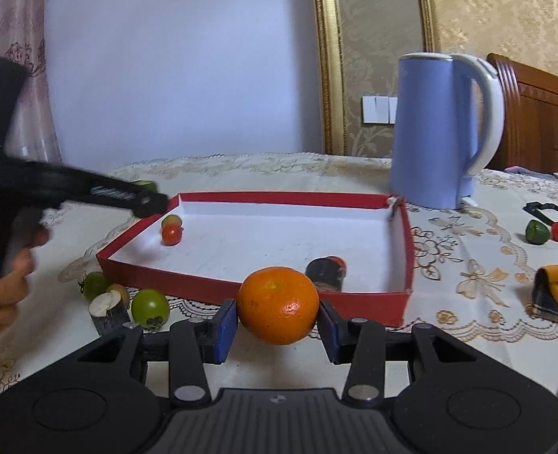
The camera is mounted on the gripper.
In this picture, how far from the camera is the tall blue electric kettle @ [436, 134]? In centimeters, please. Estimated at 35.7 cm.
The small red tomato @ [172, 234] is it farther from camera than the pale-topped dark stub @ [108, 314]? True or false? true
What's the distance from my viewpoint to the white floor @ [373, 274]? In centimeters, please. Approximately 27.1 cm.
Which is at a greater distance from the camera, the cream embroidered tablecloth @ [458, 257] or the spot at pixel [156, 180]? I think the spot at pixel [156, 180].
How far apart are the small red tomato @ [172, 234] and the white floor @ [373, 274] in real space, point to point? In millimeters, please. Close to 237 mm.
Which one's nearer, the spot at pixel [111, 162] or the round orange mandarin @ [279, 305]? The closer one is the round orange mandarin @ [279, 305].
